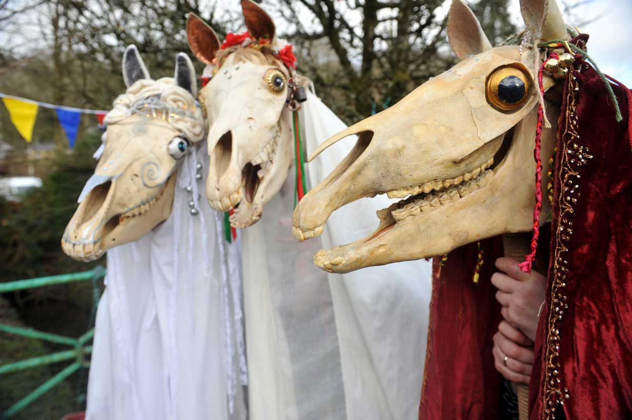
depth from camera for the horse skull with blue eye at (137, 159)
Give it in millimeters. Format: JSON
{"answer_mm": 1103}
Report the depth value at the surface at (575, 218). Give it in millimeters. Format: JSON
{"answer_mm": 660}
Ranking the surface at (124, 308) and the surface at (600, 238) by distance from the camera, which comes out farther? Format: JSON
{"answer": "surface at (124, 308)"}
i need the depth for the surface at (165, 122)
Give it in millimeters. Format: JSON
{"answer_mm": 1152}
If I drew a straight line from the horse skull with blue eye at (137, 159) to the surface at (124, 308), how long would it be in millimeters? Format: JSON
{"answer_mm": 432}
